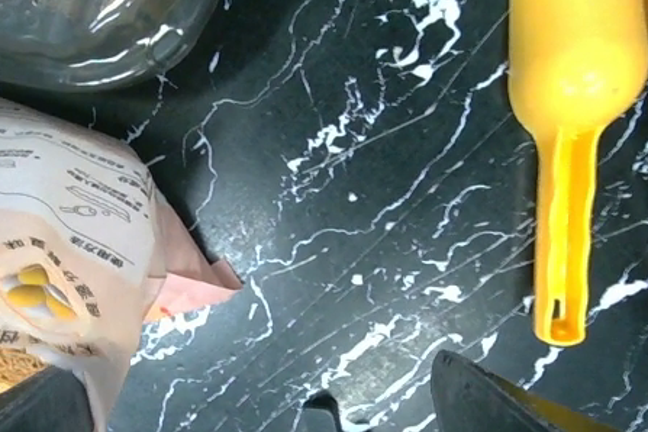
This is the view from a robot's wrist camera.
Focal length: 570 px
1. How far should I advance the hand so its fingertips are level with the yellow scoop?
166 mm
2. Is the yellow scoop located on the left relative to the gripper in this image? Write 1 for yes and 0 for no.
0
